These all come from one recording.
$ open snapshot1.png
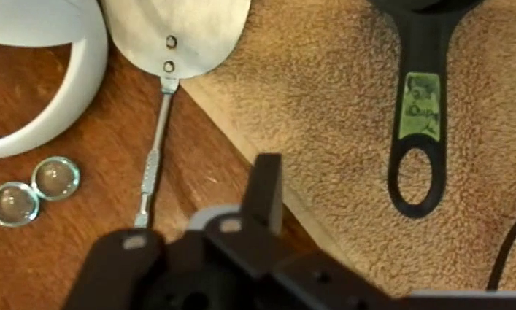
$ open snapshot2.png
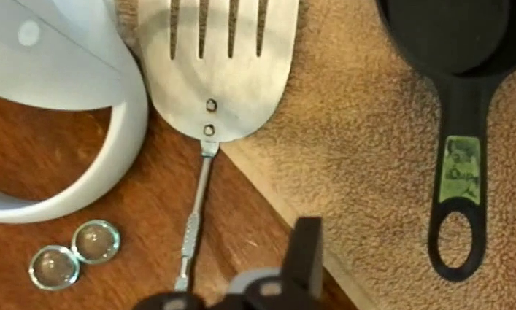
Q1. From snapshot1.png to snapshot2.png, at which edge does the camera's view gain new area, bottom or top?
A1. top

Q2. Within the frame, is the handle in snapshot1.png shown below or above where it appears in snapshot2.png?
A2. above

